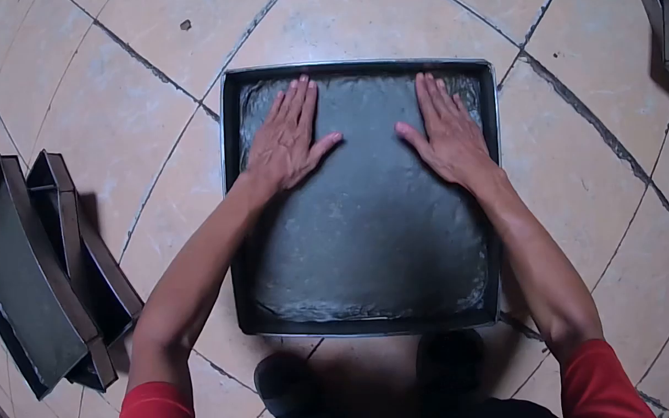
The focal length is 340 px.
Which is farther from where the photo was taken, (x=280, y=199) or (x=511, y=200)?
(x=280, y=199)

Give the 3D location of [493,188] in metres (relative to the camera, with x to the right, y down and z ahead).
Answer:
(0.196, -0.024, 0.384)

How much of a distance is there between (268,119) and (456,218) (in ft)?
1.06

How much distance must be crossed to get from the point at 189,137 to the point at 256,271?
0.837ft

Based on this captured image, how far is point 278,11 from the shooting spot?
1.632ft

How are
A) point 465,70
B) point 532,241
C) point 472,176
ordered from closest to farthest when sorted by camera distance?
point 532,241, point 472,176, point 465,70

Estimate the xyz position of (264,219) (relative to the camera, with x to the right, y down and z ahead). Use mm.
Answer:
(-110, 17, 529)

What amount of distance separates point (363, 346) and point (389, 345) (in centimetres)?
4.4

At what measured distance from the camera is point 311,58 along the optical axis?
50.4 cm

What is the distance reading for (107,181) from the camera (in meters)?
0.55

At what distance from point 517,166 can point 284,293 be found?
0.44 m

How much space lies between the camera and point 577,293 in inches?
11.71

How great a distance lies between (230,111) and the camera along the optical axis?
0.48 meters

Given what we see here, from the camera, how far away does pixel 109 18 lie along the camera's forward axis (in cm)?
51.8

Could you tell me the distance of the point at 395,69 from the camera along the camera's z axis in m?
0.48

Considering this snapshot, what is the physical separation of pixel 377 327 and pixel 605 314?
1.560 feet

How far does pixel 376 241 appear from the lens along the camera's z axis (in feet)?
1.71

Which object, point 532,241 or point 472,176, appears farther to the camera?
point 472,176

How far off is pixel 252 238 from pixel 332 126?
218 mm

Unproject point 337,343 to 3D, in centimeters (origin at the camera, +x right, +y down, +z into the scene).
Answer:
(0.2, 23.4, 55.4)

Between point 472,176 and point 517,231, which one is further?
point 472,176

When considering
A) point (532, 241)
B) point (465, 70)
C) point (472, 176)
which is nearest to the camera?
point (532, 241)

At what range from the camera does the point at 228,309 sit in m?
0.56
